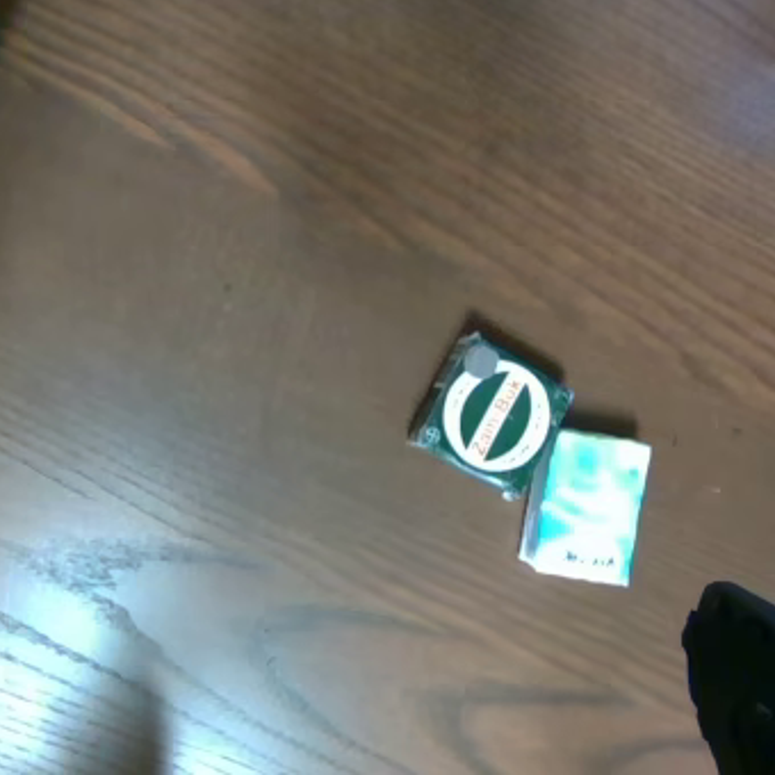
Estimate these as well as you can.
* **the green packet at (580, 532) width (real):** 2.2 inches.
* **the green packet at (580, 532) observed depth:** 14.8 inches.
